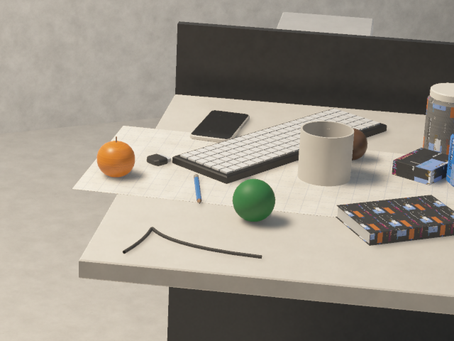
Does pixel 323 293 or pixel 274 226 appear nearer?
pixel 323 293

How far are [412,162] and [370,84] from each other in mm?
437

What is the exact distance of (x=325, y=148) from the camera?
228.5 cm

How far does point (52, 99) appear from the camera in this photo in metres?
4.898

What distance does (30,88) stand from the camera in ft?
15.909

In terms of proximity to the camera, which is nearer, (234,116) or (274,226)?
(274,226)

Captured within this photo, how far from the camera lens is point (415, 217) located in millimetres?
2142

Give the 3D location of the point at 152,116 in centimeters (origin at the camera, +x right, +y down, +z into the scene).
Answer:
(-27.6, -20.0, 508.9)

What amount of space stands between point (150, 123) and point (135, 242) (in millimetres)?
3016

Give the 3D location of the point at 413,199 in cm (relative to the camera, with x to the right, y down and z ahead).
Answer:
(29.8, 4.7, 221.0)

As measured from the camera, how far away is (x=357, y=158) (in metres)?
2.419

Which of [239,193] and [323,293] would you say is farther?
[239,193]

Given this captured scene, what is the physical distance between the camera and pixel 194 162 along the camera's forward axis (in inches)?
92.46

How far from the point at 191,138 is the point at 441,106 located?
0.451m

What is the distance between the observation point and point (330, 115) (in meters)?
2.615

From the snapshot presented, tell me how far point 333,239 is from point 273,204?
0.108 meters

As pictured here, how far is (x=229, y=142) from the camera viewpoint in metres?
2.446
